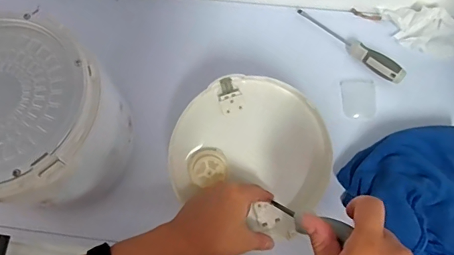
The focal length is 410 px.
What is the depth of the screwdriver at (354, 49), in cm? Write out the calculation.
Opposite edges: (297, 12), (403, 78)
Actual span parallel to the image plane ≈ 18.8 cm
Span in pixels = √((403 - 297)² + (78 - 12)²) = 125 px
Depth = focal length × actual span / span in pixels = 410 × 18.8 / 125 = 61.7 cm
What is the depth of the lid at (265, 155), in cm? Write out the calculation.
Opposite edges: (256, 75), (257, 231)
Actual span parallel to the image plane ≈ 20.1 cm
Span in pixels = √((257 - 256)² + (231 - 75)²) = 156 px
Depth = focal length × actual span / span in pixels = 410 × 20.1 / 156 = 52.8 cm
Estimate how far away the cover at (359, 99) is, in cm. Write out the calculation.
Opposite edges: (357, 79), (357, 118)
Actual span parallel to the image plane ≈ 5.8 cm
Span in pixels = 118 - 79 = 39 px
Depth = focal length × actual span / span in pixels = 410 × 5.8 / 39 = 61.0 cm
